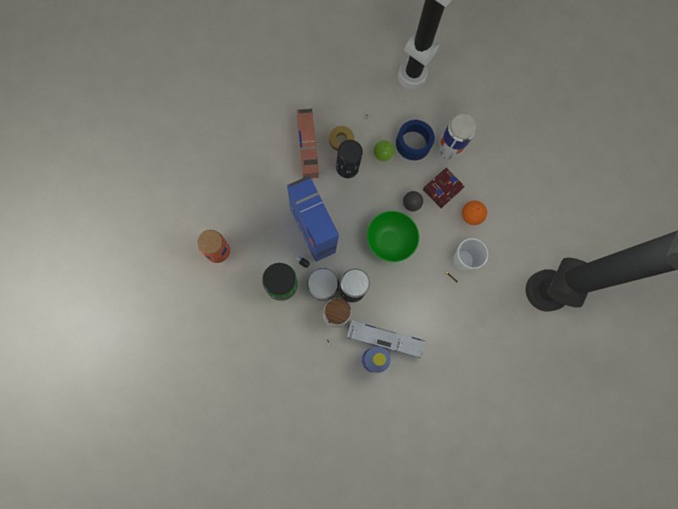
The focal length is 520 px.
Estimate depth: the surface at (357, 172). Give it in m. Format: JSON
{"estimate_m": 1.46}
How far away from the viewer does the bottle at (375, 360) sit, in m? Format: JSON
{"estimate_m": 1.24}
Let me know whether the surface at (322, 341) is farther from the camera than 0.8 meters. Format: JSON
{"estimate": true}
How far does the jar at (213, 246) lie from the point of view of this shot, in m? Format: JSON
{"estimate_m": 1.30}
